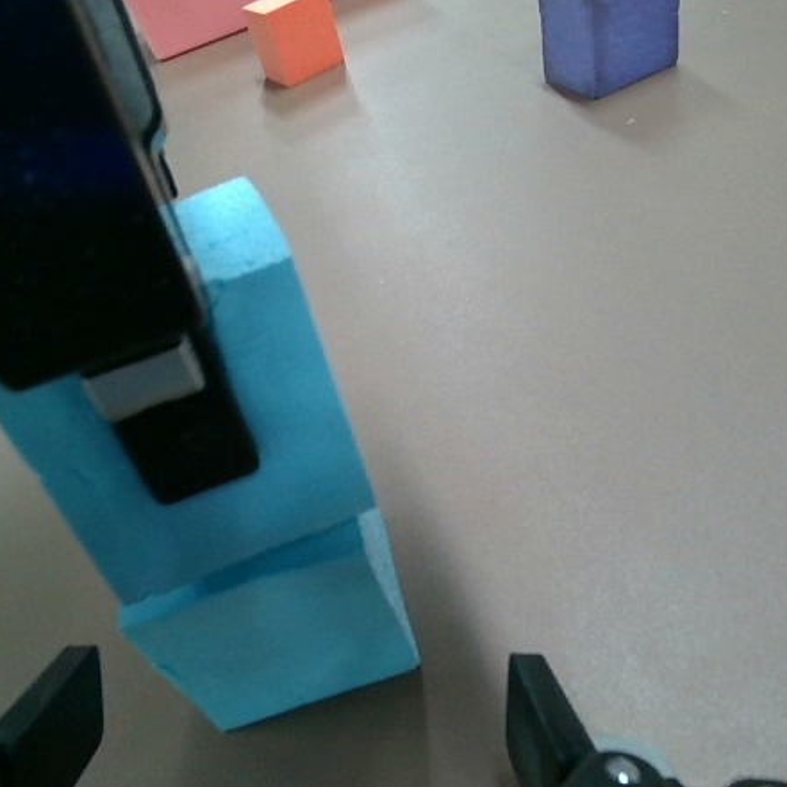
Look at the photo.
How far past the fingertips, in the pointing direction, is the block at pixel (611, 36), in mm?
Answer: roughly 259 mm
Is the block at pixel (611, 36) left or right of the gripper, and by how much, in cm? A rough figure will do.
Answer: right by 16 cm
